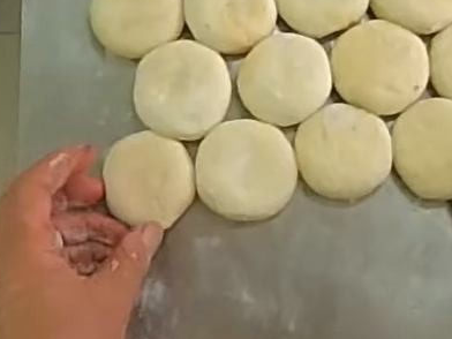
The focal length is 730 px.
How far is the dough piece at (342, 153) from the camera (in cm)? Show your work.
Edge pixels: (341, 103), (341, 203)
Physical size ≈ 6.0 cm
Apparent size = 203 − 103 = 100 px
Distance = focal length × physical size / apparent size = 730 × 6.0 / 100 = 43.8 cm
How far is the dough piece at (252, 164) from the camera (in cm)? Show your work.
Edge pixels: (246, 118), (246, 222)
Physical size ≈ 6.2 cm
Apparent size = 222 − 118 = 104 px
Distance = focal length × physical size / apparent size = 730 × 6.2 / 104 = 43.5 cm
